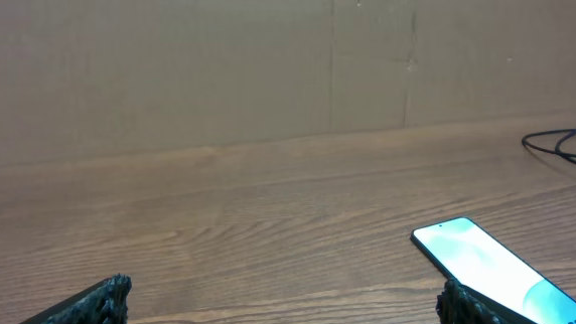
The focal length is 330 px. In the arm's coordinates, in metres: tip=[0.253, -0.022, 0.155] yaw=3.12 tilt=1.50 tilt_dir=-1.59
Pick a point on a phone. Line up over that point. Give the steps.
Phone: pixel (468, 256)
Spot straight below the gripper: below the picture
Error right in the picture: about 0.172 m
Error up in the picture: about 0.178 m
Picture right, in the arm's axes = (cos(yaw), sin(yaw)) = (cos(3.12), sin(3.12)) = (-1.000, 0.022)
Picture up, in the arm's axes = (-sin(yaw), cos(yaw)) = (-0.022, -1.000)
Move = error right * picture right + error up * picture up = 0.172 * (-1.000, 0.022) + 0.178 * (-0.022, -1.000) = (-0.176, -0.174) m
Goal = tip + move = (0.253, -0.022) + (-0.176, -0.174) = (0.077, -0.196) m
Distance to move = sqrt((-0.176)^2 + (-0.174)^2) = 0.247 m
Lined up before the move (within 0.02 m)? 0.247 >= 0.02, so no
